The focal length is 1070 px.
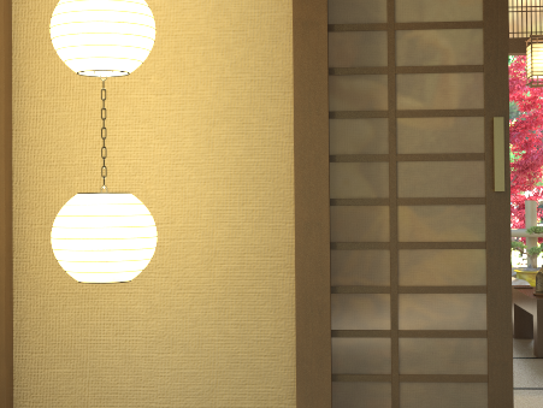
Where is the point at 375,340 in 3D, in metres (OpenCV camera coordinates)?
(0.42, 0.56, 4.41)

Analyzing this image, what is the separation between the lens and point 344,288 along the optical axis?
173 inches

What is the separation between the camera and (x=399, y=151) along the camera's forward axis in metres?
4.39

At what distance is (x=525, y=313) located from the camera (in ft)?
23.8

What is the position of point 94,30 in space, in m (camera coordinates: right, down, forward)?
(-0.58, -0.57, 3.48)

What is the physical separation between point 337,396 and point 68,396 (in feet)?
3.62

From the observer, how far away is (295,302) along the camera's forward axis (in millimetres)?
4247

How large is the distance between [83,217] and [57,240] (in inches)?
5.2

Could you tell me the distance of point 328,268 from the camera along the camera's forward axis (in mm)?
4236

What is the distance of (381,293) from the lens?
14.4 ft

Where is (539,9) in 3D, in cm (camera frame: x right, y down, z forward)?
(238, -173, 949)

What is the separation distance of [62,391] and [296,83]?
5.17 ft

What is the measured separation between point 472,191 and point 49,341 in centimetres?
183

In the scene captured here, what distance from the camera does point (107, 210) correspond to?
352cm

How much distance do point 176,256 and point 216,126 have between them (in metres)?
0.55

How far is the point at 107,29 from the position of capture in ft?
11.4

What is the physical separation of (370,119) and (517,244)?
24.8ft

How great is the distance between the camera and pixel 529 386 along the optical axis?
545cm
